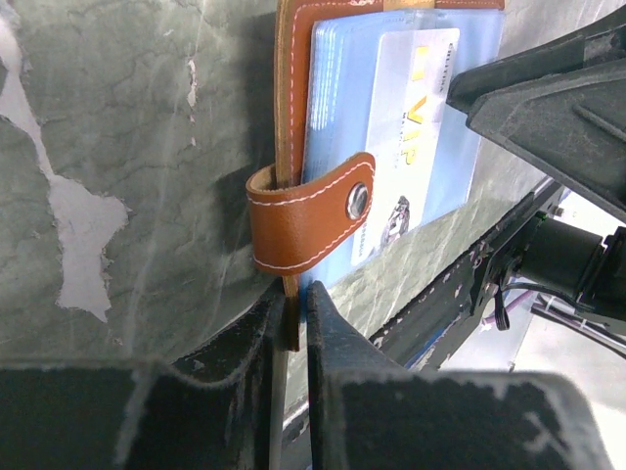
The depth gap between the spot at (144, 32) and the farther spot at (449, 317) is 0.257 meters.
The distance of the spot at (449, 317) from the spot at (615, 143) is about 0.218 meters.
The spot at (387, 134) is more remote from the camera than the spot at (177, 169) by 0.040 meters.
